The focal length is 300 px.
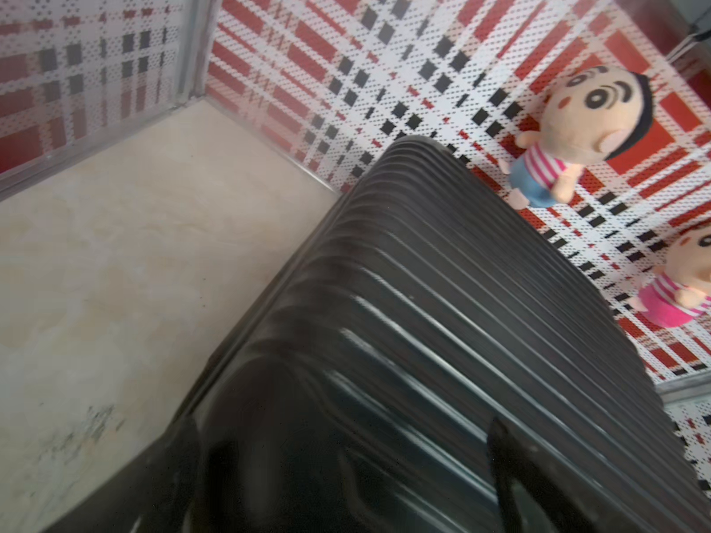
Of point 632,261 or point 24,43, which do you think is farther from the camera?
point 632,261

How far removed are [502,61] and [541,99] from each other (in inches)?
3.19

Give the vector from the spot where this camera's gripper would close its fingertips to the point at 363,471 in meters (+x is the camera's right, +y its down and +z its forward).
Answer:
(0.007, 0.019, 0.013)

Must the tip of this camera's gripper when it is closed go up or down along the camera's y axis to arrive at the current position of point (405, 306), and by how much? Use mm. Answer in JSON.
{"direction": "up", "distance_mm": 29}

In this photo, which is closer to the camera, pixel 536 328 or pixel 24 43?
pixel 536 328

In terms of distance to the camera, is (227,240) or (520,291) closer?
(520,291)

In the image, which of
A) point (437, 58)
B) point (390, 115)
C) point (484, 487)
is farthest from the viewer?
point (390, 115)

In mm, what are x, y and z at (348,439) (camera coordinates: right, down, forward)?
(-3, 60, 111)

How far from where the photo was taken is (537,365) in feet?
0.69

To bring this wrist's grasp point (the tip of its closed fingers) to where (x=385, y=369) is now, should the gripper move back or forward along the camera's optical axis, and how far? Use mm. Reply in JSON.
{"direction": "forward", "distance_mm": 39}

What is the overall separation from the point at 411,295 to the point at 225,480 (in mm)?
116

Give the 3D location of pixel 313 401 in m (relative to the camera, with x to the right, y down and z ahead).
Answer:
(-0.016, 0.048, 0.112)

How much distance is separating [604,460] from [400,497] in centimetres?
16.7

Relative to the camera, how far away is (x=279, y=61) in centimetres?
48.5

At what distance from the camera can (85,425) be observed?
0.22m

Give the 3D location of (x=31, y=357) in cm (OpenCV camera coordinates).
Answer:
(-25.3, 6.7, 22.0)

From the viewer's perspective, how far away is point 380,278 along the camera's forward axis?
0.541 ft

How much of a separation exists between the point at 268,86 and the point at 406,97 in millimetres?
238

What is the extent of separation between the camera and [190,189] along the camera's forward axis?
389 millimetres

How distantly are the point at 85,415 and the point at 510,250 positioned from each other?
37.8 centimetres

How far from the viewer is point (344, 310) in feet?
0.46

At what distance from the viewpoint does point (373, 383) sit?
0.13m

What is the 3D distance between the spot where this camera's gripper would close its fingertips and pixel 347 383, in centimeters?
2.6

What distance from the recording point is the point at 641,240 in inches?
21.98

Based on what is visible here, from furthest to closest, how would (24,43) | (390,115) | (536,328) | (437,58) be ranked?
(390,115), (437,58), (24,43), (536,328)

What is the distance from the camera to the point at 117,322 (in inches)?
10.42

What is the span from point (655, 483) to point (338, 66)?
563 mm
